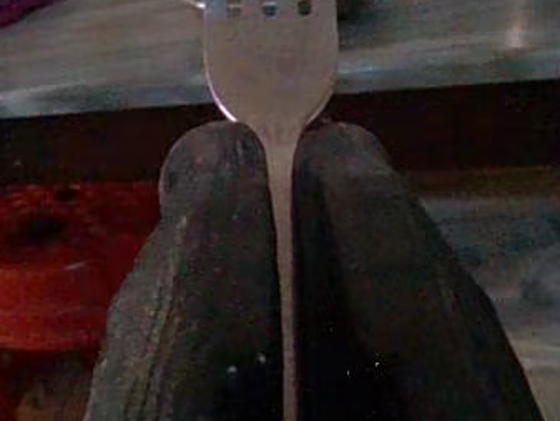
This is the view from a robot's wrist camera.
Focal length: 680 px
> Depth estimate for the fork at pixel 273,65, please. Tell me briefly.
Roughly 11.3 centimeters from the viewpoint.
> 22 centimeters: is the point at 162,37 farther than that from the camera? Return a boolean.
true
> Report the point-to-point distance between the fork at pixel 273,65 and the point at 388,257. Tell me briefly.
My estimate is 5.3 centimeters.
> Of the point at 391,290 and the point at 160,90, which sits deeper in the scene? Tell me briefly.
It's the point at 160,90.
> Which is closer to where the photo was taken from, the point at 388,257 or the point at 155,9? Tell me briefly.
The point at 388,257 is nearer.
